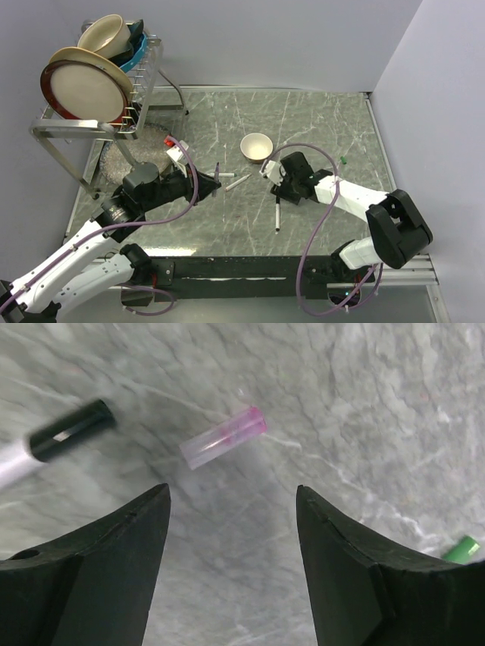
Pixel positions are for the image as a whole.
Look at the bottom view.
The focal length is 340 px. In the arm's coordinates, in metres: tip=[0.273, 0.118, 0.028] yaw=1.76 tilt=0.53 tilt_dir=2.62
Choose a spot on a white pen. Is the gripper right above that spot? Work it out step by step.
White pen: pixel (72, 431)
Going straight down, the gripper lands at: (217, 469)
Offset right in the image ≈ -0.058 m
Offset up in the image ≈ 0.033 m
Image right, in the arm's axes = (cos(yaw), sin(yaw)) = (cos(1.76), sin(1.76)) = (-0.188, 0.982)
Image up, in the arm's axes = (-sin(yaw), cos(yaw)) = (-0.982, -0.188)
Move = offset right × image right + offset up × image up = -0.058 × (-0.188, 0.982) + 0.033 × (-0.982, -0.188) = (-0.022, -0.063) m
Goal = tip + move = (0.273, 0.118) + (-0.022, -0.063) = (0.251, 0.055) m
Distance to move = √((-0.022)² + (-0.063)²) = 0.067 m
Lined up (within 0.02 m)? 0.067 ≥ 0.02, so no
